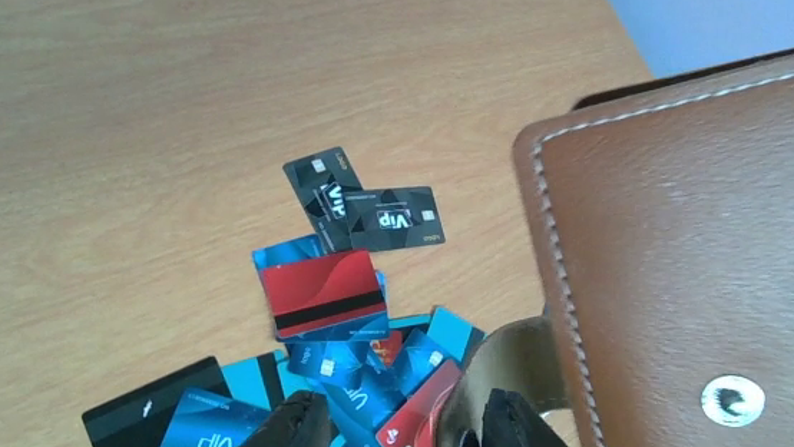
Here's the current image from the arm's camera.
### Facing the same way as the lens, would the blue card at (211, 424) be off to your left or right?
left

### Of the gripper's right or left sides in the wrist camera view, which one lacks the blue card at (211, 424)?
right

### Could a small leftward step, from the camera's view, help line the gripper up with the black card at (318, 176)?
yes

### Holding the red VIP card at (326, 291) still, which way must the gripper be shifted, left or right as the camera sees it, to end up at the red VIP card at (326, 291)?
left

